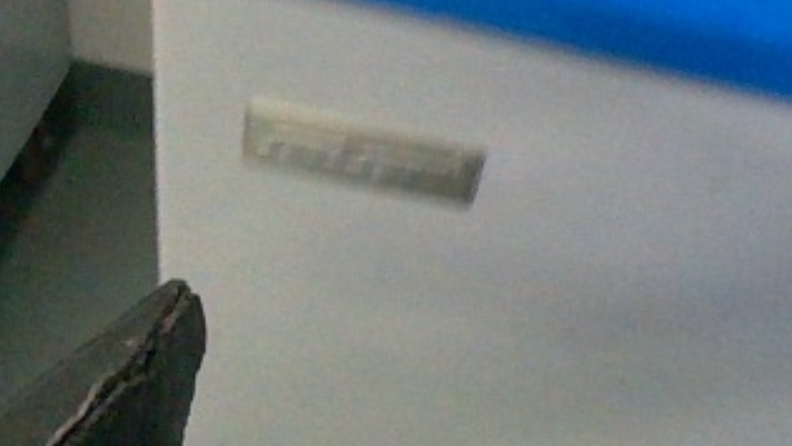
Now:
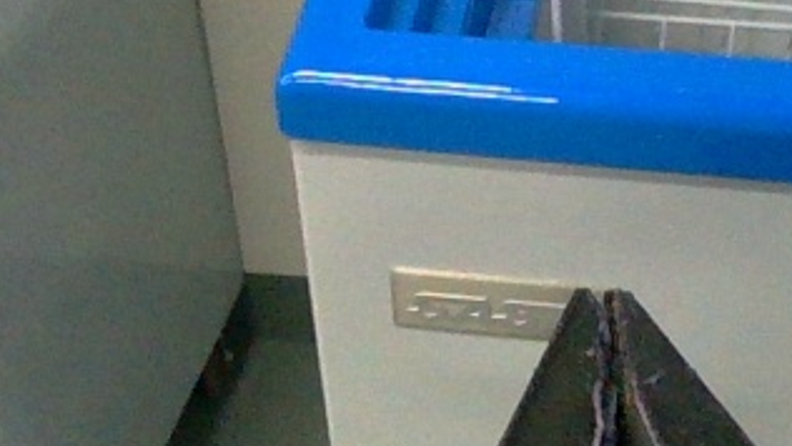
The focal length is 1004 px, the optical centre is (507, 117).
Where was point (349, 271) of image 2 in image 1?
[203, 96]
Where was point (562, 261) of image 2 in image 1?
[435, 118]
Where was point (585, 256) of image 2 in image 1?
[459, 116]
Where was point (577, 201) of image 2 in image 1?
[456, 58]
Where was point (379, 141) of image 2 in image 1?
out of view
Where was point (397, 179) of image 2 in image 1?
[268, 8]
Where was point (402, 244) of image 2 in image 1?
[264, 75]
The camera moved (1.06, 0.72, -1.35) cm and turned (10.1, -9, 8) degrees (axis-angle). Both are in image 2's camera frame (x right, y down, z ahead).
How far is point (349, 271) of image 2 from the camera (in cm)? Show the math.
In image 1: (203, 96)
Lens distortion: small
Without the rotation = (203, 96) rotated by (-10.1, 9, -8) degrees = (378, 303)
Parallax in y = 303 - 271 = 32 px
Pixels from centre = 303 - 117 = 186 px
Depth = (focal length × move down - pixels from centre × move ahead) / parallax = (1004 × 0.72 - 186 × (-1.35)) / 32 = (722.88 - (-251.1)) / 32 = 973.98 / 32 = 30.4 cm
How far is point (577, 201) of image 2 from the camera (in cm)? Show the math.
In image 1: (456, 58)
Lens distortion: small
Without the rotation = (456, 58) rotated by (-10.1, 9, -8) degrees = (619, 232)
Parallax in x = 619 - 577 = 42 px
Pixels from centre = 619 - 507 = 112 px
Depth = (focal length × move right - pixels from centre × move ahead) / parallax = (1004 × 1.06 - 112 × (-1.35)) / 42 = (1064.24 - (-151.2)) / 42 = 1215.44 / 42 = 28.9 cm
